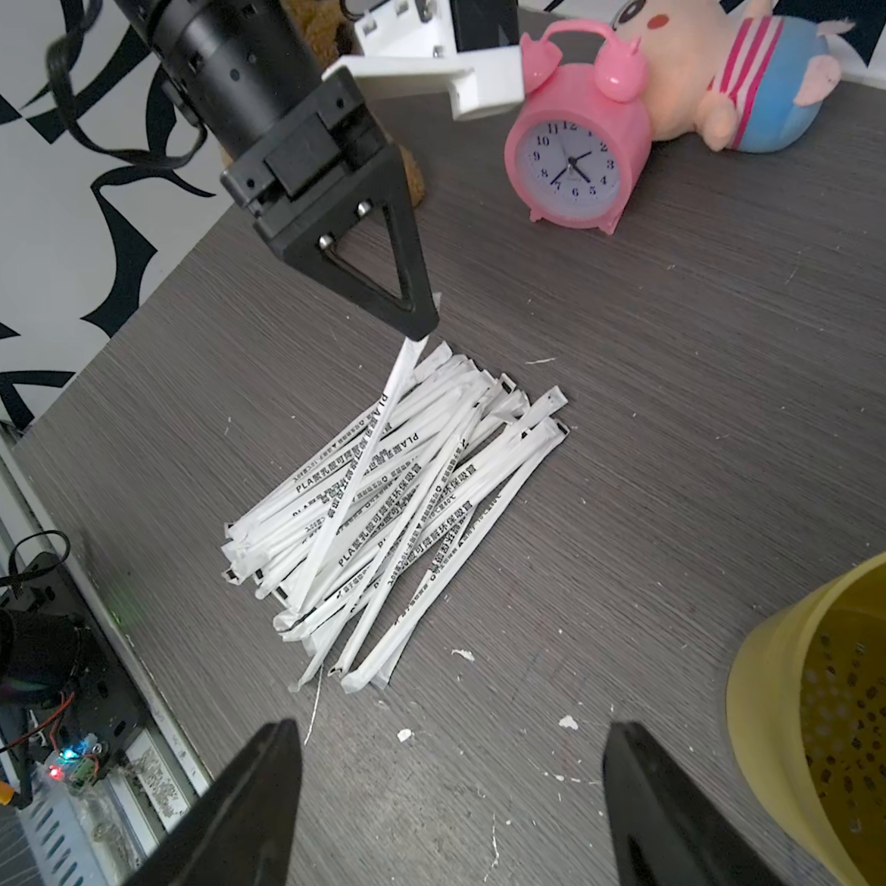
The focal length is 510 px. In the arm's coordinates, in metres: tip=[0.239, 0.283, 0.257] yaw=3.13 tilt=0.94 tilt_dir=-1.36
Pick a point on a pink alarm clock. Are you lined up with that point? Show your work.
Pink alarm clock: pixel (580, 138)
Spot straight below the gripper: (581, 728)
Error right in the image ~ 0.040 m
Error up in the image ~ 0.355 m
Image right, in the arm's axes = (cos(yaw), sin(yaw)) = (cos(3.13), sin(3.13)) = (-1.000, 0.012)
Image up, in the arm's axes = (-sin(yaw), cos(yaw)) = (-0.012, -1.000)
Move = error right * image right + error up * image up = 0.040 * (-1.000, 0.012) + 0.355 * (-0.012, -1.000) = (-0.044, -0.355) m
New position = tip + move = (0.239, 0.283) + (-0.044, -0.355) = (0.195, -0.072) m
Distance to move = sqrt((-0.044)**2 + (-0.355)**2) = 0.358 m
Lined up (within 0.02 m)? 0.358 >= 0.02, so no
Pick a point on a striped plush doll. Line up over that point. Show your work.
Striped plush doll: pixel (741, 75)
Spot straight below the gripper: (581, 728)
Error right in the image ~ 0.154 m
Error up in the image ~ 0.389 m
Image right, in the arm's axes = (cos(yaw), sin(yaw)) = (cos(3.13), sin(3.13)) = (-1.000, 0.012)
Image up, in the arm's axes = (-sin(yaw), cos(yaw)) = (-0.012, -1.000)
Move = error right * image right + error up * image up = 0.154 * (-1.000, 0.012) + 0.389 * (-0.012, -1.000) = (-0.159, -0.387) m
New position = tip + move = (0.239, 0.283) + (-0.159, -0.387) = (0.080, -0.104) m
Distance to move = sqrt((-0.159)**2 + (-0.387)**2) = 0.418 m
Lined up before the move (within 0.02 m)? 0.418 >= 0.02, so no
